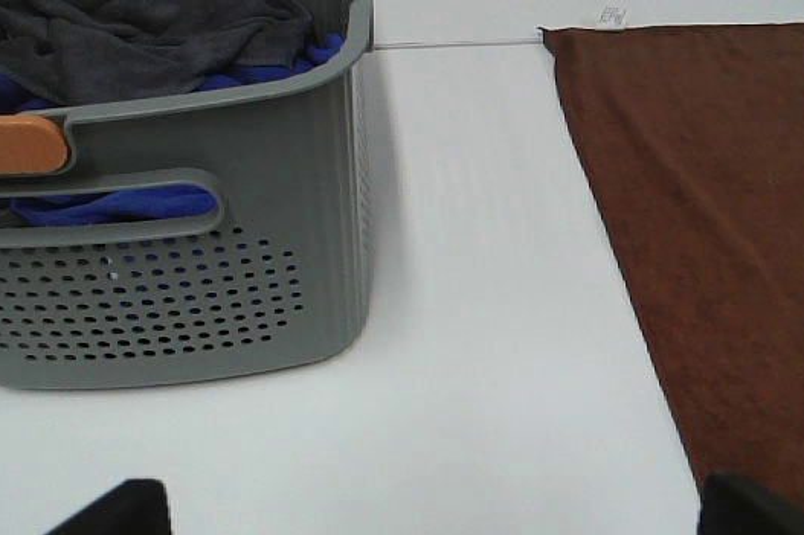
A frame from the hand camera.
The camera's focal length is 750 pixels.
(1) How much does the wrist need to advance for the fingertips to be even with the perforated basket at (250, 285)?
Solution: 267 millimeters.
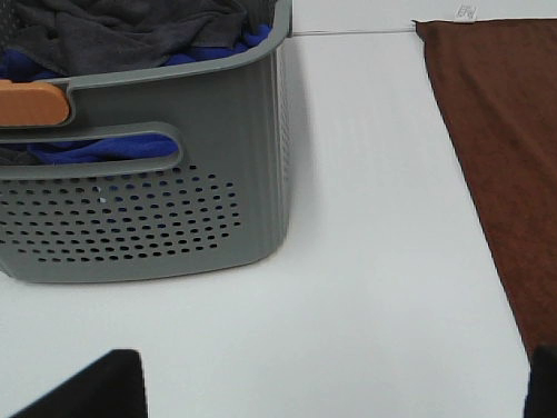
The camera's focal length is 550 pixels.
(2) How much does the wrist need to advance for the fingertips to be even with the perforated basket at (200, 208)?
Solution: 267 millimeters.
